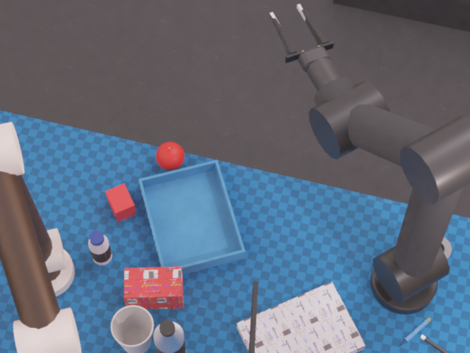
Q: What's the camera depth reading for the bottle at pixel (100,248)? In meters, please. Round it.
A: 2.1m.
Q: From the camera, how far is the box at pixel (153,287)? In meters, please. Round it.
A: 2.0m.
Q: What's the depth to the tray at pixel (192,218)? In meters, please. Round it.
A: 2.2m.
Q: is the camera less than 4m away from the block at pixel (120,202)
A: Yes.
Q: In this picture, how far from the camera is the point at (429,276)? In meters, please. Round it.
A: 2.0m.
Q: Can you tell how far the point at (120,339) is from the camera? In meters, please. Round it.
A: 2.0m.
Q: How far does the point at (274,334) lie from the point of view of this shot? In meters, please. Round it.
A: 2.0m.
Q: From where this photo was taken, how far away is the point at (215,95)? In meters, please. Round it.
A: 3.3m.
